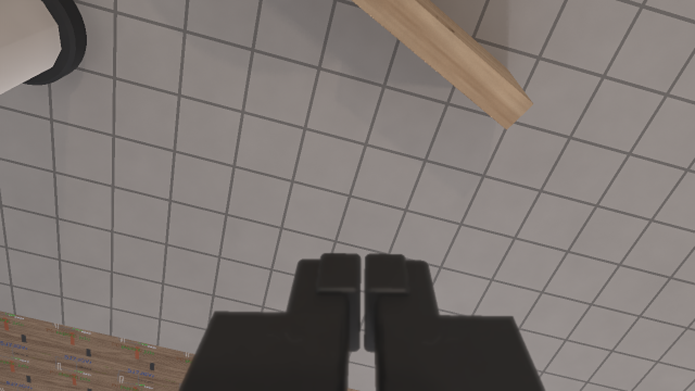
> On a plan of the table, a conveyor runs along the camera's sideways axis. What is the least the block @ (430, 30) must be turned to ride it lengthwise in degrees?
38°
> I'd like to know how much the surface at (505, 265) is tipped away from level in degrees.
0°
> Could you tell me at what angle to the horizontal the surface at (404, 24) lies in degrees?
0°
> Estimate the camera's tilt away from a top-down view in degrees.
31°
